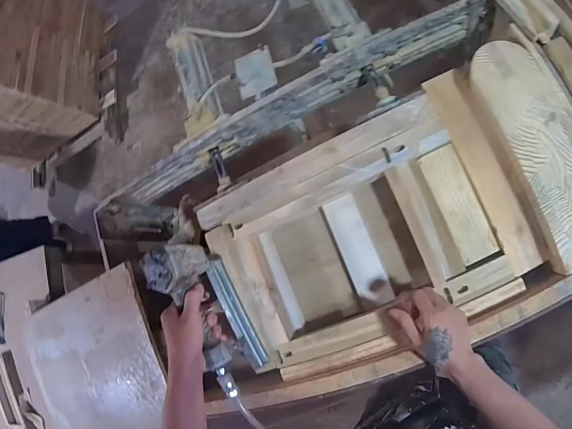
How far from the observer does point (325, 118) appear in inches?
58.37

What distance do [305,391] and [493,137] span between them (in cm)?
52.5

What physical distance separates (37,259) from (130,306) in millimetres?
594

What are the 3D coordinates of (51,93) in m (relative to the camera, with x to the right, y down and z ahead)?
(-1.259, -0.606, 1.608)

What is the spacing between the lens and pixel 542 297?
455 millimetres

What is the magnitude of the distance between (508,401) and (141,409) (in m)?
0.72

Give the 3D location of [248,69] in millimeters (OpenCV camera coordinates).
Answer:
(-77, -286, 697)

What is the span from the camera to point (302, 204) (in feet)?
2.16

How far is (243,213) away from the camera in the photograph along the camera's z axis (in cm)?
69.5

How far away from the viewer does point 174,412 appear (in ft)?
1.37

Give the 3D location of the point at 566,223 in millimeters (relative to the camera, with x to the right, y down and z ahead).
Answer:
(420, 22, 444)

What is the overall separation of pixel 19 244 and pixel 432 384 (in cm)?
241.7

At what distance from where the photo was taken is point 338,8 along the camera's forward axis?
2.176ft

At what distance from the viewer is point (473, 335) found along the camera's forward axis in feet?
1.62

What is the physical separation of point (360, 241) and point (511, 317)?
0.970 feet

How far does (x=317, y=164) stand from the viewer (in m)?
0.64

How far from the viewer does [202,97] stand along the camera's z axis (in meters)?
0.77

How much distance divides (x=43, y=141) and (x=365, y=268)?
7.107ft
